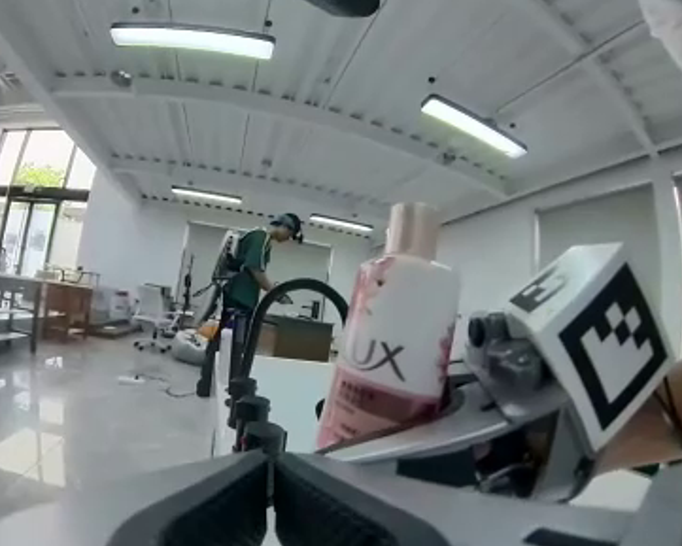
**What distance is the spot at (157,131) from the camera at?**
334.5 centimetres.

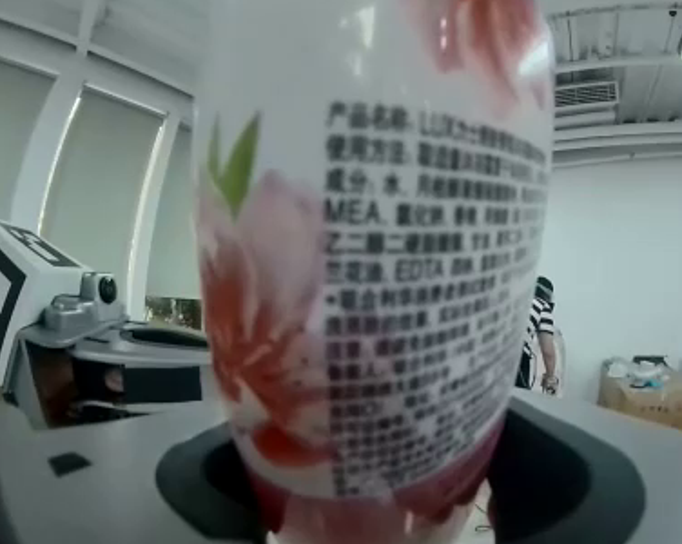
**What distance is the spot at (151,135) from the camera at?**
229.3 centimetres.

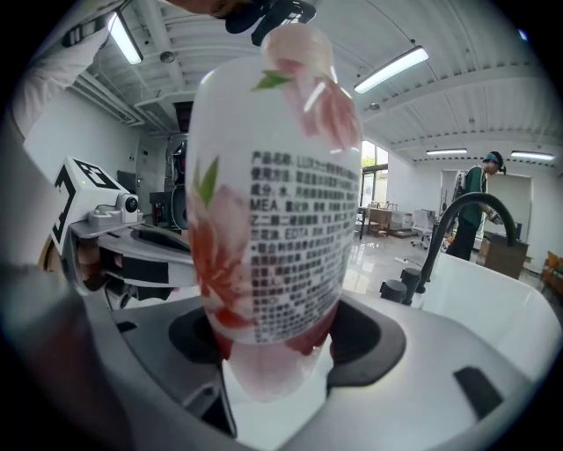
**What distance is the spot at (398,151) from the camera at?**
354.7 centimetres.

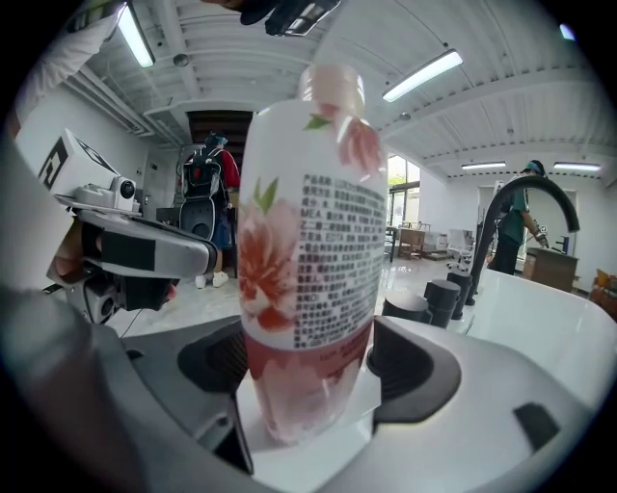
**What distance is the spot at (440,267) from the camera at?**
288.5 centimetres.

